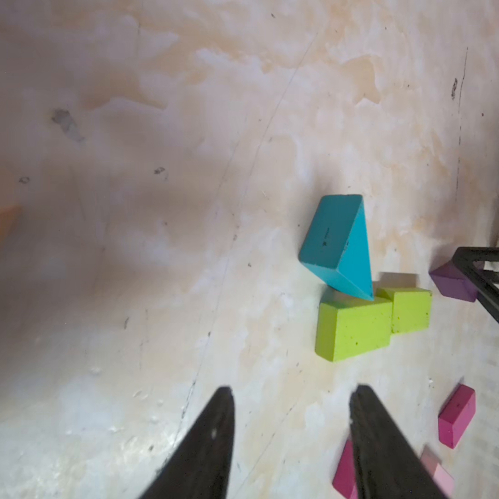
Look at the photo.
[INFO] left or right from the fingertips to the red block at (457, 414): right
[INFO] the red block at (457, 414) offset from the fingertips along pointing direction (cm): 14.0
